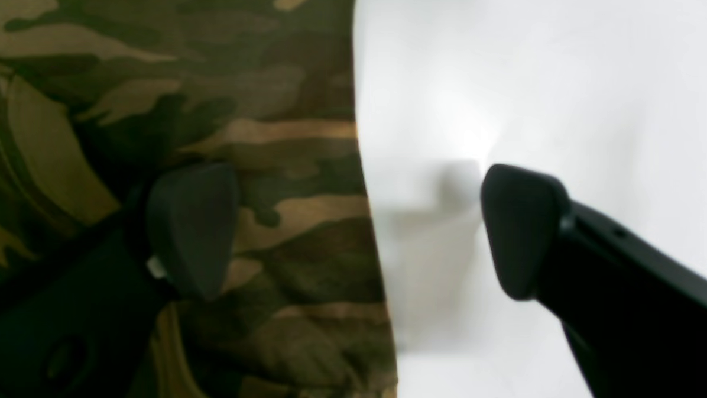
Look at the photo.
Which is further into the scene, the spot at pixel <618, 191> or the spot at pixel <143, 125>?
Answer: The spot at pixel <618, 191>
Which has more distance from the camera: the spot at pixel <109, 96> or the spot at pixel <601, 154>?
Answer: The spot at pixel <601, 154>
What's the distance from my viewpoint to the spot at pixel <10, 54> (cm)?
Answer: 8.6 centimetres
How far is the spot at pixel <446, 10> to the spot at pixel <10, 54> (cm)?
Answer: 12.4 centimetres
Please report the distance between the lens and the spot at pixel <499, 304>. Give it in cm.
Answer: 12.4 centimetres
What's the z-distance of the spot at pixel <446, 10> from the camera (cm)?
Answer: 10.2 centimetres
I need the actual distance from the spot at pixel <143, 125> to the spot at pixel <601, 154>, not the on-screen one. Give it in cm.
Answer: 14.7 centimetres
